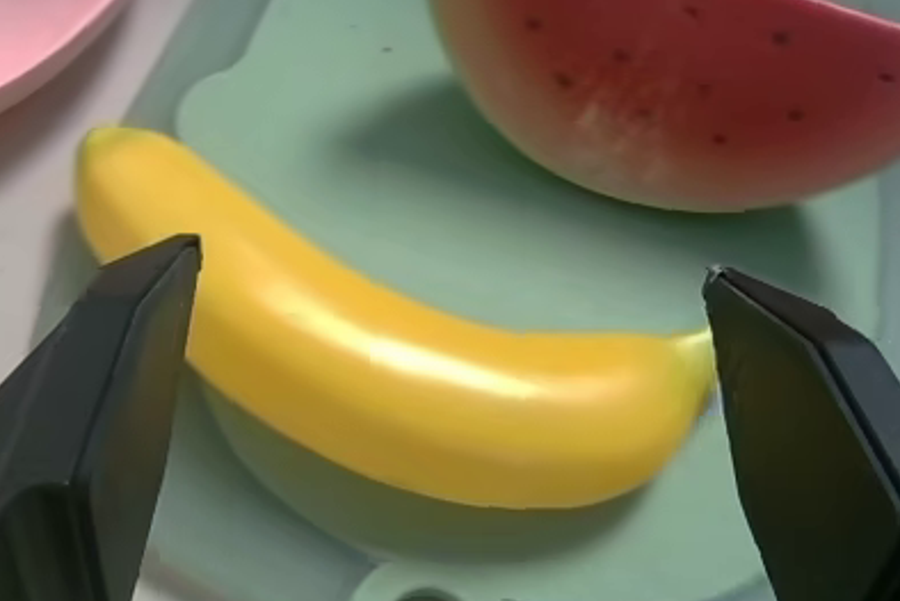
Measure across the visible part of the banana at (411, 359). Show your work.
True size ≈ 12.9 cm
Edges: (87, 241), (673, 454)
Size in pixels = √((673 − 87)² + (454 − 241)²) = 624 px
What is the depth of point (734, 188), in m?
0.216
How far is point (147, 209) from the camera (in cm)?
18.8
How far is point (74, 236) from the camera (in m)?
0.221
